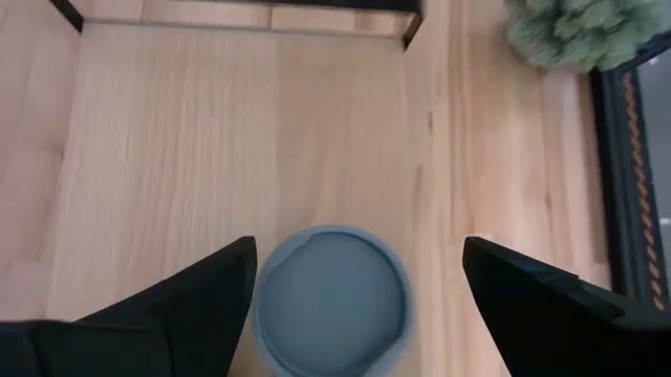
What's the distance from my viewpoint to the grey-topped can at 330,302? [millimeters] 138 mm from the camera.
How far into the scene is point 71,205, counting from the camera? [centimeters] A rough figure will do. Its depth is about 18 cm.
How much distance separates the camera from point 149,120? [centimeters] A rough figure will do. Roughly 19 cm.
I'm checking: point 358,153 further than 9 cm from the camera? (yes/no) yes
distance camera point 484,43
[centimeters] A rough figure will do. The camera is 41 cm from point 484,43.
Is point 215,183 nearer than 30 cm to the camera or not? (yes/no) yes
